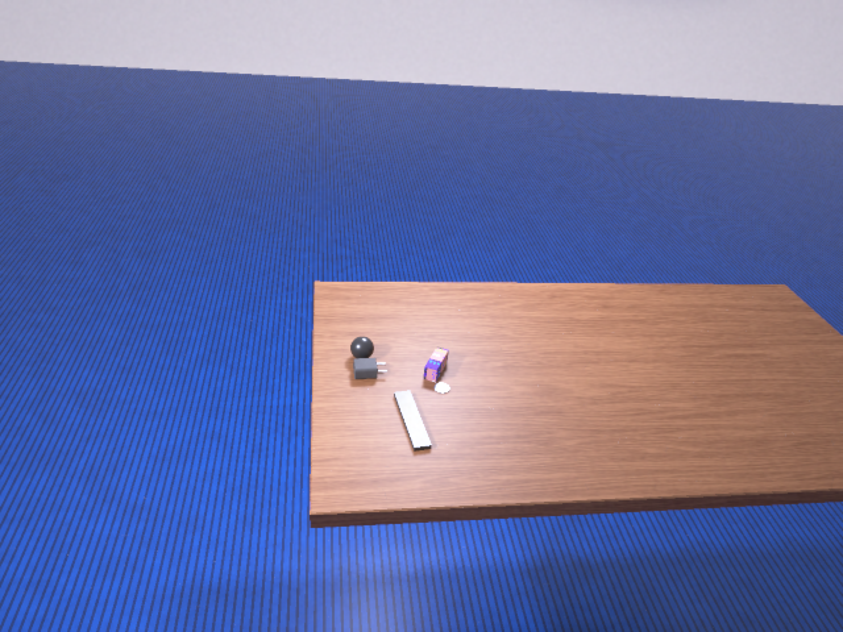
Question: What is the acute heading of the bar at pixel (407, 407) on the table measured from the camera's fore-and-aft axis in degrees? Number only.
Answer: 19

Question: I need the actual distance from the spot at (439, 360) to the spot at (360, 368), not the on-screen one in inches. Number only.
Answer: 5

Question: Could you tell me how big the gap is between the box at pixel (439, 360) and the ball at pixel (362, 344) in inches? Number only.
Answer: 4

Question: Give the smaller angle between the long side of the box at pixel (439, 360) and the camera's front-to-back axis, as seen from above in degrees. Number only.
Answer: 17

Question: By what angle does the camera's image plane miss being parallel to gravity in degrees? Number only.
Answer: 34

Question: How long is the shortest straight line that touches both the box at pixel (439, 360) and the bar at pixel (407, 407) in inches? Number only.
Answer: 2

